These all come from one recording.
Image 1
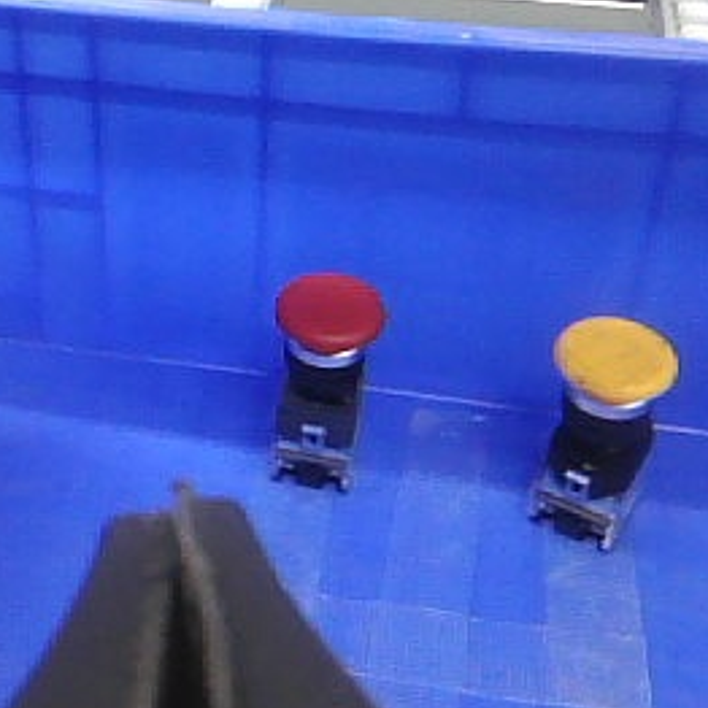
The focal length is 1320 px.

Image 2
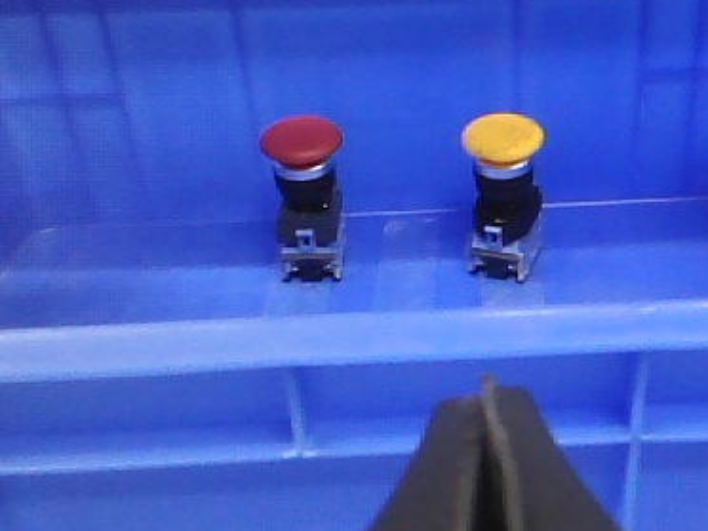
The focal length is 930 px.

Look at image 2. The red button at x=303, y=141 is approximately 38mm in width.
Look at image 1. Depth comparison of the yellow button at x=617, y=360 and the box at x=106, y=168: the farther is the box.
